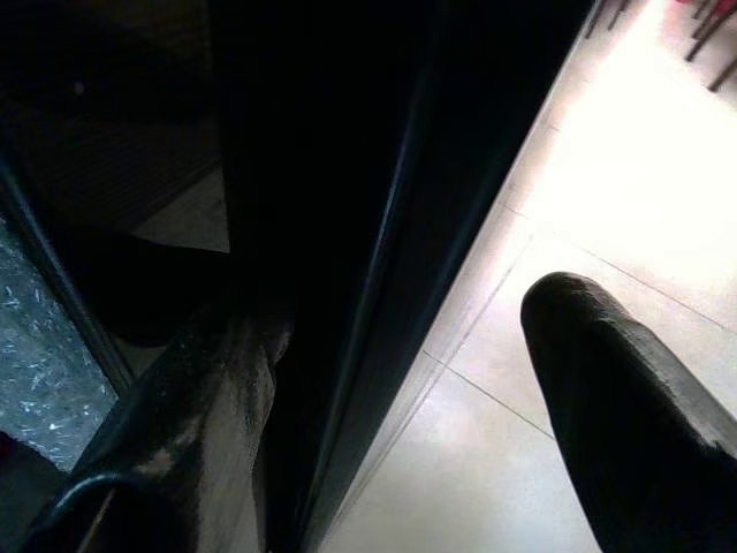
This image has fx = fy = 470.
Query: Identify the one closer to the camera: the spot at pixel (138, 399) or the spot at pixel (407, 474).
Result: spot at pixel (138, 399)
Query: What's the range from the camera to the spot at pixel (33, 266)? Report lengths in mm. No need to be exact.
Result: 79
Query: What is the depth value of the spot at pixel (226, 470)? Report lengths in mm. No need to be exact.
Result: 64
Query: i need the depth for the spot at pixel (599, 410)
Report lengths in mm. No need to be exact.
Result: 73
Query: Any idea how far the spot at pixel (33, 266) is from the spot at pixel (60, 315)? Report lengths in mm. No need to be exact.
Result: 13
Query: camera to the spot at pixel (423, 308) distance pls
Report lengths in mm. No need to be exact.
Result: 89
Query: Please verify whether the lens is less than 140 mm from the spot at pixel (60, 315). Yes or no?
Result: Yes.
